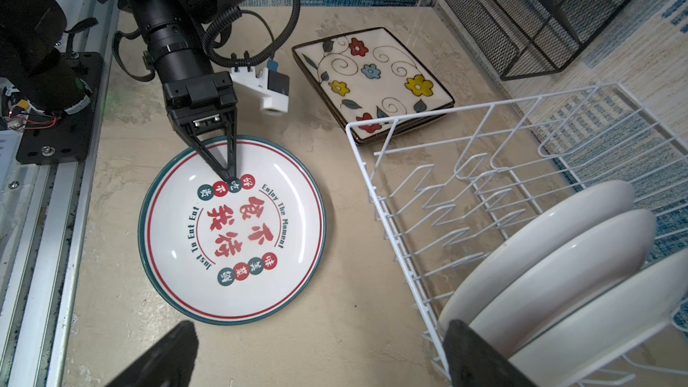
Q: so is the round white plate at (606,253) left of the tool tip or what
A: nope
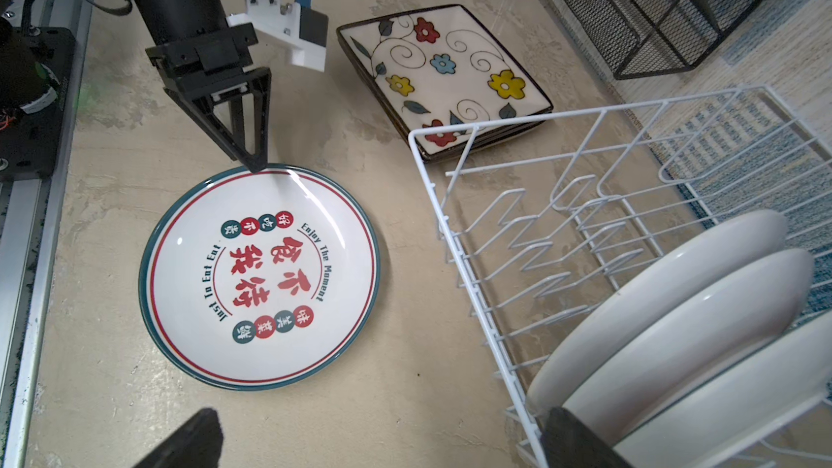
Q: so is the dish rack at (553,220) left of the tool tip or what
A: nope
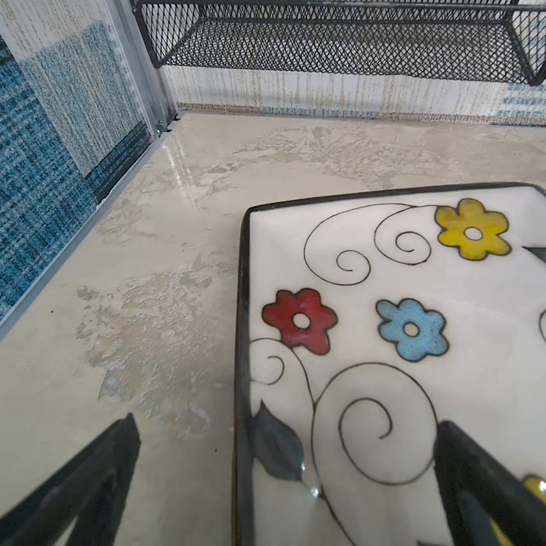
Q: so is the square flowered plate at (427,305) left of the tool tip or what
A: nope
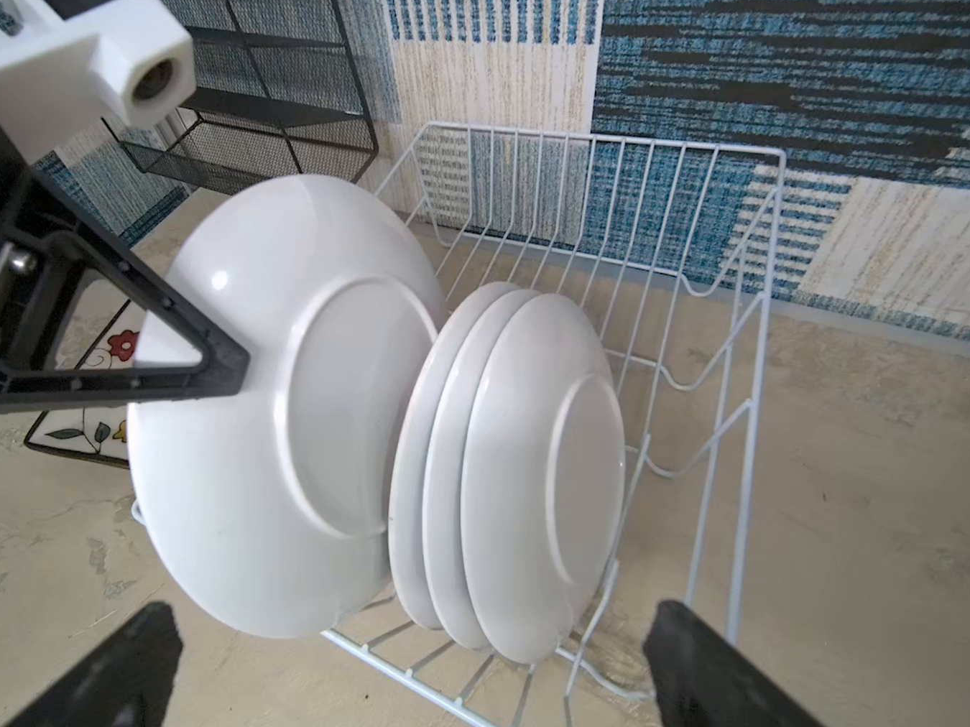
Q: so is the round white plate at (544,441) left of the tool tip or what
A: nope
